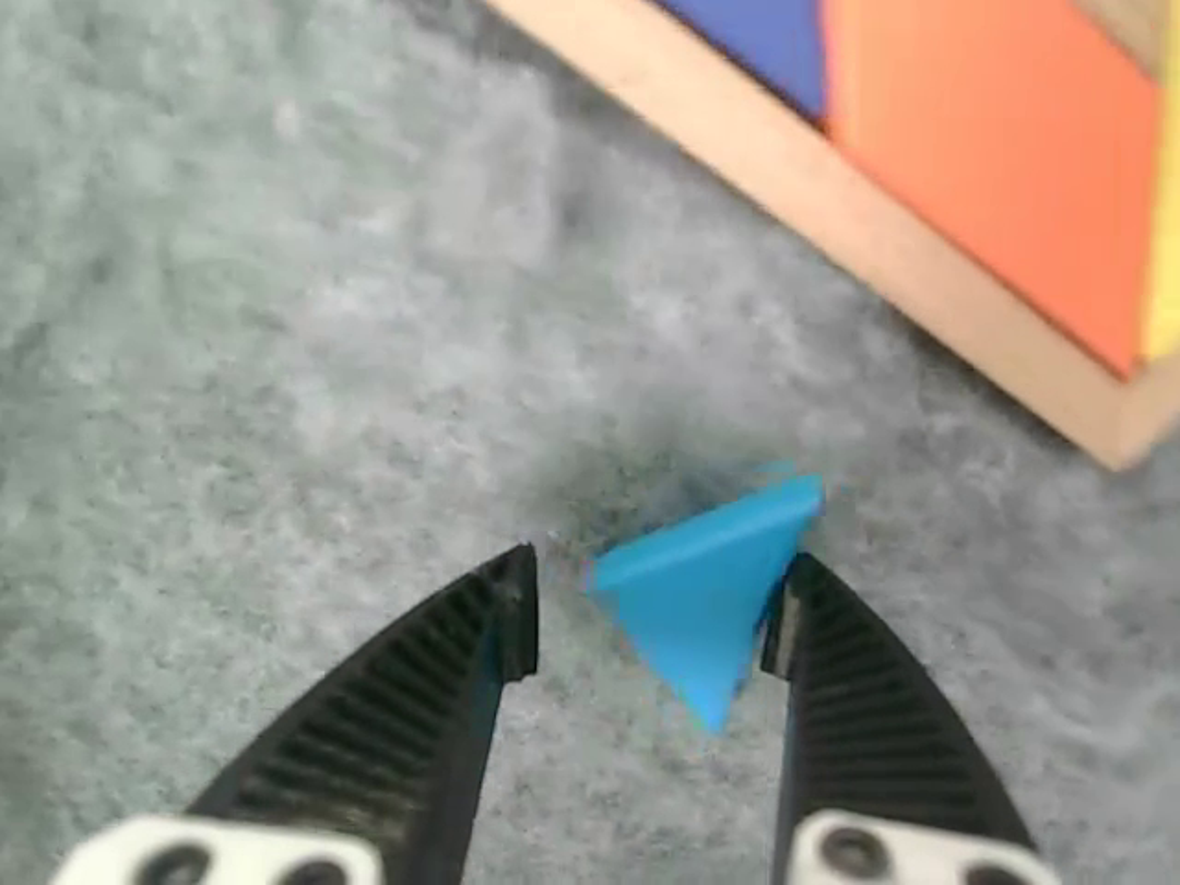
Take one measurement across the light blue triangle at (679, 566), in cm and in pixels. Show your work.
Actual size ≈ 2.2 cm
Opposite edges: (626, 543), (768, 605)
Apparent size = √((768 - 626)² + (605 - 543)²) = 155 px
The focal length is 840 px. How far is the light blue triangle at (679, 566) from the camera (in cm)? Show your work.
Depth = focal length · actual size / apparent size = 840 · 2.2 / 155 = 11.9 cm
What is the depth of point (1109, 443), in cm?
11.2
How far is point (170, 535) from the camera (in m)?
0.128
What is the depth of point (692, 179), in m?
0.104
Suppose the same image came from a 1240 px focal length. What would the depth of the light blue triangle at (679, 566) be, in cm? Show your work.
Depth = focal length · actual size / apparent size = 1240 · 2.2 / 155 = 17.6 cm
